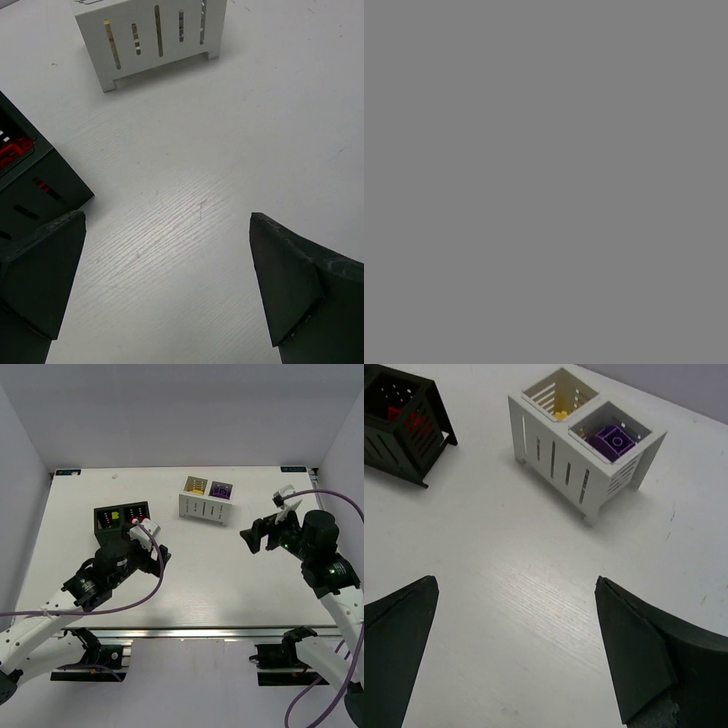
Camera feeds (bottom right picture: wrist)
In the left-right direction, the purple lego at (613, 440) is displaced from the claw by 118 millimetres to the right.
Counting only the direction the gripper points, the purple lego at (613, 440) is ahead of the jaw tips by 283 millimetres.
